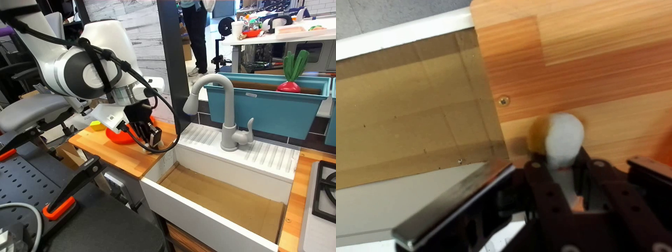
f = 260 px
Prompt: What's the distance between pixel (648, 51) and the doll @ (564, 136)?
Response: 72mm.

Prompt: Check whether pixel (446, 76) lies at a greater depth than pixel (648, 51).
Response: Yes.

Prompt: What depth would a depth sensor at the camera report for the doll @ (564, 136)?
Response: 148mm.

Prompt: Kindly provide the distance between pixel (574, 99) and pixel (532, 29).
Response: 51mm.

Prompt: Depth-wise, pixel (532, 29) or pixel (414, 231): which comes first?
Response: Pixel (414, 231).

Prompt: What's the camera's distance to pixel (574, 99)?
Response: 166mm.

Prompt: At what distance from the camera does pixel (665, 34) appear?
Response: 146mm.

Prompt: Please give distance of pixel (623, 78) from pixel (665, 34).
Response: 33mm.

